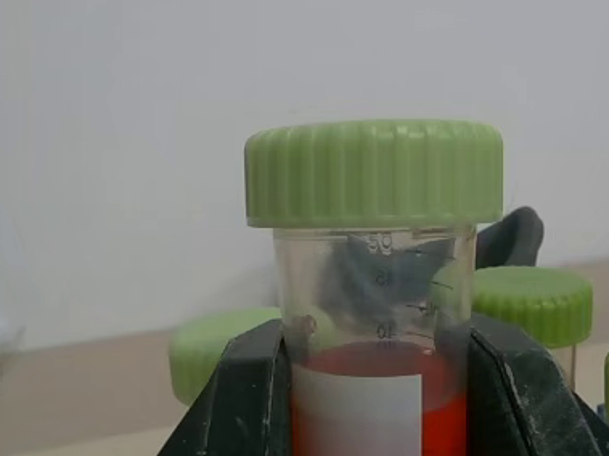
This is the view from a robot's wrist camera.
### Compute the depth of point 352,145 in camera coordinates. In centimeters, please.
The depth is 6.9 centimeters.

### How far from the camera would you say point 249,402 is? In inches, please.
Roughly 2.8 inches.

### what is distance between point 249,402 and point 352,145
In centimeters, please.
The distance is about 3.0 centimeters.

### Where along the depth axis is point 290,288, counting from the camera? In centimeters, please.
Roughly 8.0 centimeters from the viewpoint.

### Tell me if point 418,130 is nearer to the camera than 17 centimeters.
yes

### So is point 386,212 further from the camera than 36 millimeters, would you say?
yes

